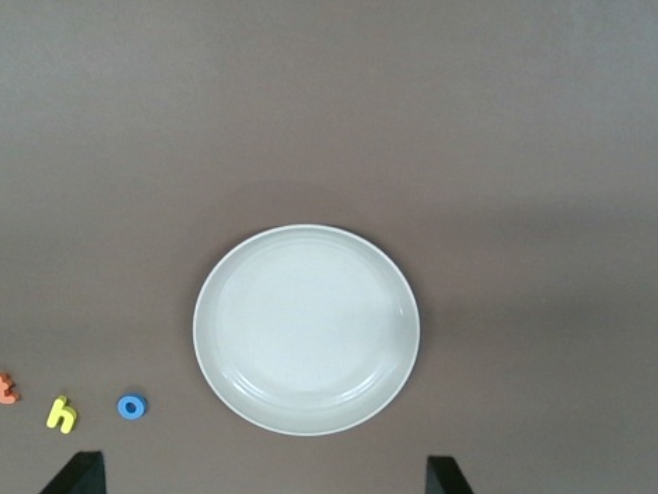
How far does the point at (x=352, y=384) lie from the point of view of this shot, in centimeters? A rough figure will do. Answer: 50 centimeters.
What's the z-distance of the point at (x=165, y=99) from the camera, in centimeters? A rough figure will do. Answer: 45 centimeters, roughly.
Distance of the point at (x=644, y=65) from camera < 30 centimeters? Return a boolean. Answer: false
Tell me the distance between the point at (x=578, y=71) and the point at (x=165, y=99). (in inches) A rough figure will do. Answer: About 13 inches.
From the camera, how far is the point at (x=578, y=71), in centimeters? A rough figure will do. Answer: Maybe 45 centimeters.
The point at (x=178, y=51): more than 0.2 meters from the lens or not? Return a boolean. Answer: true
